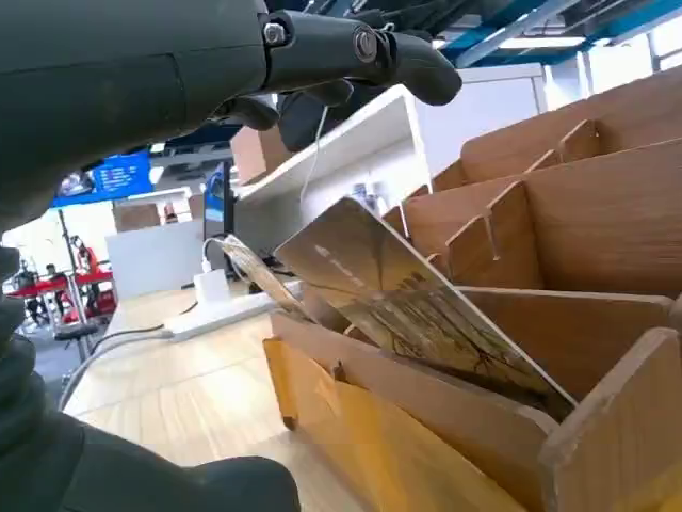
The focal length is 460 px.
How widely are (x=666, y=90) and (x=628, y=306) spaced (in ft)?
0.449

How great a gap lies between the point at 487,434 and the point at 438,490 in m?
0.033

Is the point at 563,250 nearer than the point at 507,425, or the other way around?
the point at 507,425

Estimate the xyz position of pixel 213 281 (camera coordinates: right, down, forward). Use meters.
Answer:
(-0.178, 0.035, 0.642)

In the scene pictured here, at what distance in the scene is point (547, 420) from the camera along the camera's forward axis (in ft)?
0.264

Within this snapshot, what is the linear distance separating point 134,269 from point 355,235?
160.6cm

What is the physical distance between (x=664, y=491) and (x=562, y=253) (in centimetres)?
11.7

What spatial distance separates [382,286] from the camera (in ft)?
0.332

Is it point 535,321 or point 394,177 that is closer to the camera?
point 535,321

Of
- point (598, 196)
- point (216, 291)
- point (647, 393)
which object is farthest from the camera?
point (216, 291)

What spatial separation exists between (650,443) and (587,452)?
1.4 cm

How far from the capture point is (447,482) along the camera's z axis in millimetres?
112

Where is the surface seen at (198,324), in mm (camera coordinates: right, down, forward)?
(-187, 91, 604)

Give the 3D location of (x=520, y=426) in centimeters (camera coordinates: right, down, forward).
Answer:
(3.3, 3.2, 8.4)

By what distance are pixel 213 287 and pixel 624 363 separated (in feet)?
1.991

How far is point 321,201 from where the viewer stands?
118.5 cm

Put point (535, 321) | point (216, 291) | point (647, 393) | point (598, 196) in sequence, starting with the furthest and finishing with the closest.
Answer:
point (216, 291)
point (598, 196)
point (535, 321)
point (647, 393)

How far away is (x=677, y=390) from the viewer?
79 millimetres

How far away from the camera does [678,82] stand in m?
0.175

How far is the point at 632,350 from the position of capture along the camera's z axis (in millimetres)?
80

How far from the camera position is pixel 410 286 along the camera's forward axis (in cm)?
9.3

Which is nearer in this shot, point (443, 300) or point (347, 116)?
point (443, 300)

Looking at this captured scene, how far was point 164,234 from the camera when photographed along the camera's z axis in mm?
1581
